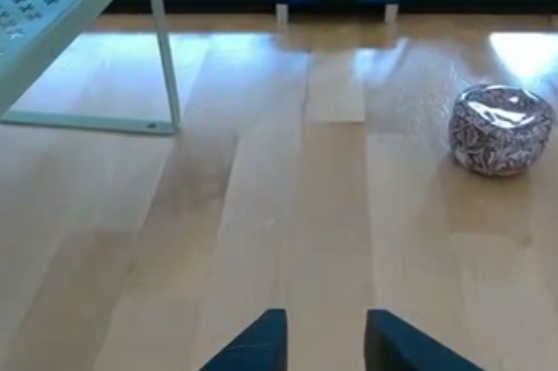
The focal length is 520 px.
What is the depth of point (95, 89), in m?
0.438
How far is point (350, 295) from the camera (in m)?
0.283
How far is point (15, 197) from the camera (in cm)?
34.8
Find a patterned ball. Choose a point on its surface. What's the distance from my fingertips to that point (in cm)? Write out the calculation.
Where the fingertips would meet: pixel (324, 332), depth: about 11.0 cm
Patterned ball: pixel (502, 120), depth: about 32.0 cm
Forward = object depth - fingertip depth = 32.0 - 11.0 = 21.0 cm
Right of the fingertips: about 13.0 cm
Down from the fingertips: about -9.3 cm
Distance = sqrt(forward^2 + right^2 + down^2) = sqrt(21.0^2 + 13.0^2 + (-9.3)^2) = 26.4 cm
